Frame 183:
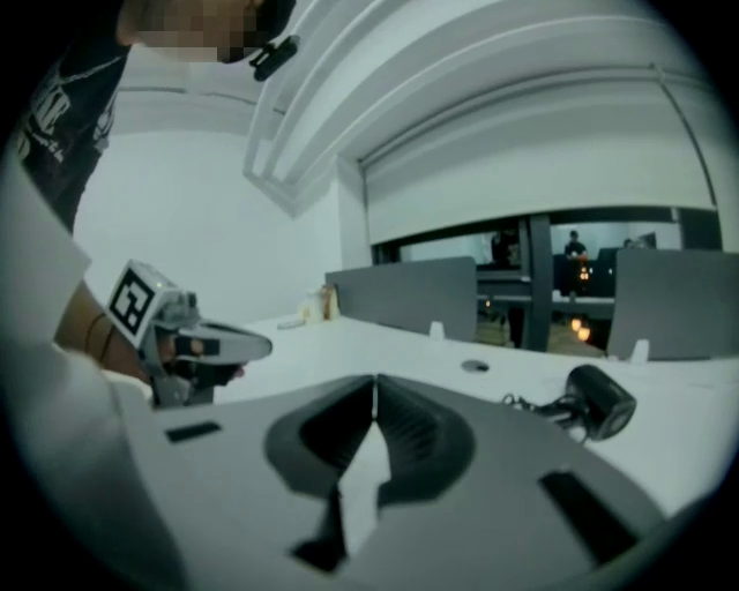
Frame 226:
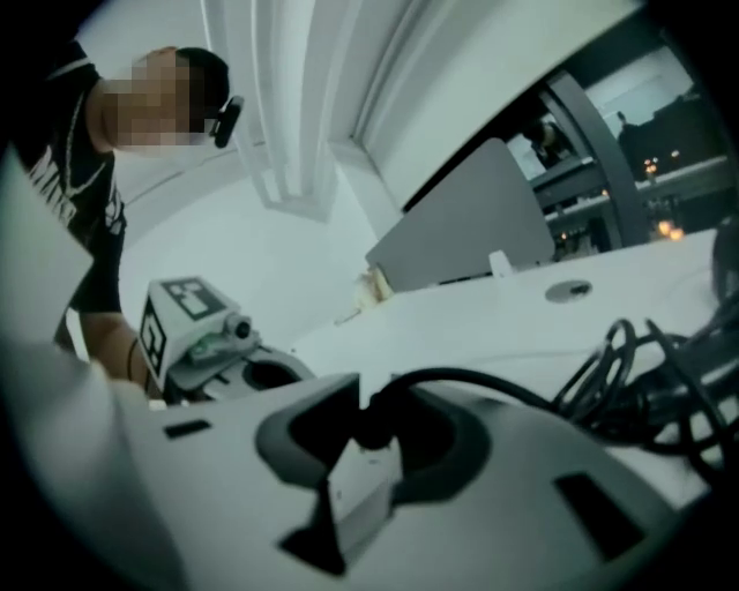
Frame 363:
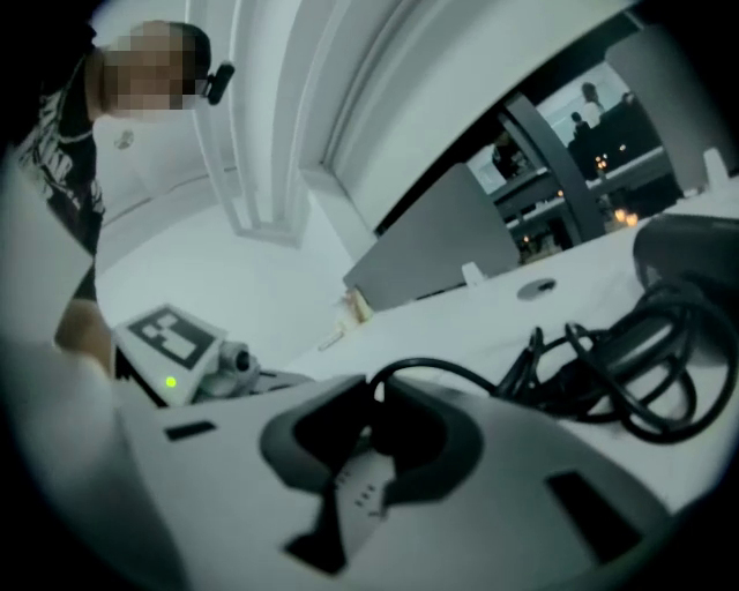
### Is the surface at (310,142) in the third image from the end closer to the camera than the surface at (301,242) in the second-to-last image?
Yes

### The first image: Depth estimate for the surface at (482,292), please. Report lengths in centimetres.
About 70.3 cm

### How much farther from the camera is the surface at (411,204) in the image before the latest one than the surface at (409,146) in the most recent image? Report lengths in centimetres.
34.6 cm

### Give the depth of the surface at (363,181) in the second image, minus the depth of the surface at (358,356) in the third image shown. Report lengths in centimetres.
49.9 cm

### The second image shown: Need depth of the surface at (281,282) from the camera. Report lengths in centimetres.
About 148.7 cm

